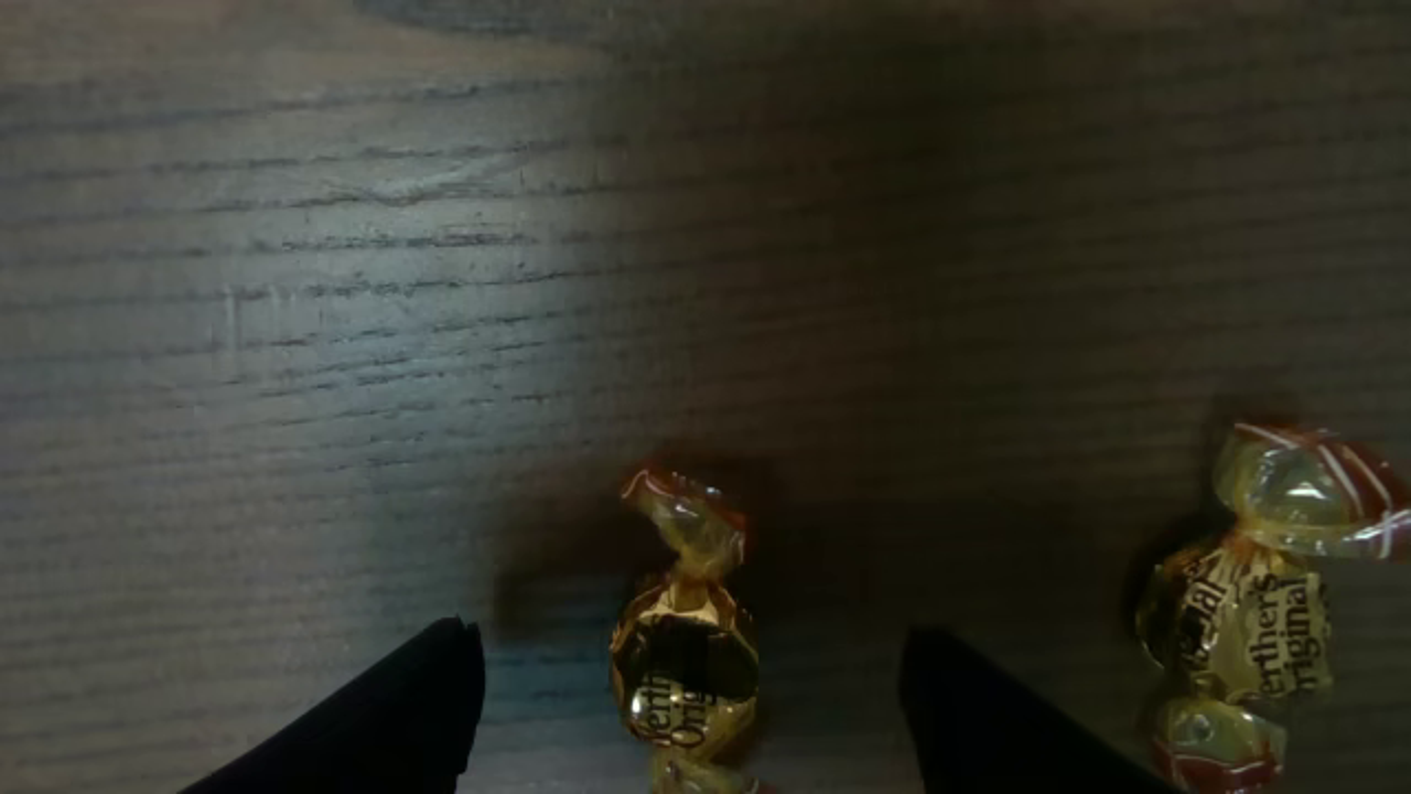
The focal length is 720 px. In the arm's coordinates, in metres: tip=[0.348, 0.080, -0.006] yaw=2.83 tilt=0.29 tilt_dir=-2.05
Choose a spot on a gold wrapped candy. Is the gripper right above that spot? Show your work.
Gold wrapped candy: pixel (686, 649)
Spot straight below the gripper: (703, 625)
Error right in the picture ≈ -0.003 m
Error up in the picture ≈ 0.001 m
Picture right, in the arm's axes = (cos(yaw), sin(yaw)) = (cos(2.83), sin(2.83)) = (-0.952, 0.307)
Picture up, in the arm's axes = (-sin(yaw), cos(yaw)) = (-0.307, -0.952)
Move = error right × picture right + error up × picture up = -0.003 × (-0.952, 0.307) + 0.001 × (-0.307, -0.952) = (0.003, -0.002) m
Target = tip + move = (0.348, 0.080) + (0.003, -0.002) = (0.351, 0.078) m
Distance to move = √(0.003² + (-0.002)²) = 0.004 m
Lined up (within 0.02 m)? 0.004 < 0.02, so yes
